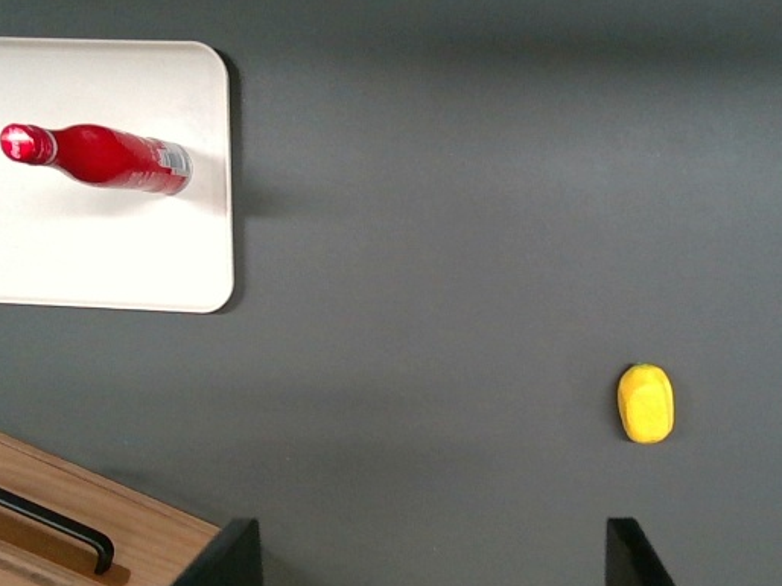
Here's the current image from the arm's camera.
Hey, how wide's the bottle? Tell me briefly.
Looks like 47 mm.
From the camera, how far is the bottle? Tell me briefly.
The depth is 468 mm.
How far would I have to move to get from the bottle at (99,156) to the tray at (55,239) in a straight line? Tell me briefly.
Around 205 mm.
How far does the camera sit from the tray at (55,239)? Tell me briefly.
Roughly 613 mm.
